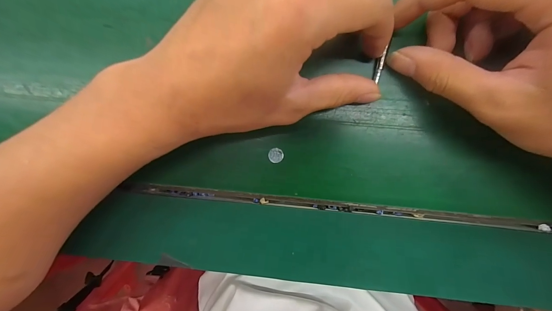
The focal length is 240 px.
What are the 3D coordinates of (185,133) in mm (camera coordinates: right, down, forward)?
(-43, -10, 117)

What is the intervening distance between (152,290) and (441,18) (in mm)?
643

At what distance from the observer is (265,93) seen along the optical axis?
0.359ft

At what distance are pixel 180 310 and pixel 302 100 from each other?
0.570 meters

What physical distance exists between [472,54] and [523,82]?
4.0 centimetres

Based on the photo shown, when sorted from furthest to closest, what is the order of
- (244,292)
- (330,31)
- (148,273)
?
(148,273) → (244,292) → (330,31)

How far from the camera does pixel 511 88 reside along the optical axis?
0.109 meters

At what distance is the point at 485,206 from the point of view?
7.72 inches

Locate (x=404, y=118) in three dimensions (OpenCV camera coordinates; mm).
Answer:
(81, -24, 154)

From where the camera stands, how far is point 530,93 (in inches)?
4.12

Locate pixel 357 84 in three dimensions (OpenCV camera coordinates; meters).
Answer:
(0.045, -0.039, 0.135)

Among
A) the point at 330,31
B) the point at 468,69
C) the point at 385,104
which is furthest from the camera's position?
the point at 385,104

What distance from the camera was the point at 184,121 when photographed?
0.366 ft

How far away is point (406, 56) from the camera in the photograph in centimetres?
13.8

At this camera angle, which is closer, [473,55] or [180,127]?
[180,127]

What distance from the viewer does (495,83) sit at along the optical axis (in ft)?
0.371

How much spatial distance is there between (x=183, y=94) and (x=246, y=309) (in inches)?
10.42

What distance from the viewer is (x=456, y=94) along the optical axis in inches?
4.96

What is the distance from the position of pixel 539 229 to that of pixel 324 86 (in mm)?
169

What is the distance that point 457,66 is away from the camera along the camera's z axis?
0.124 metres

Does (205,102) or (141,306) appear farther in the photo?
(141,306)

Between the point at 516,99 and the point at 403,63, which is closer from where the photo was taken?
the point at 516,99
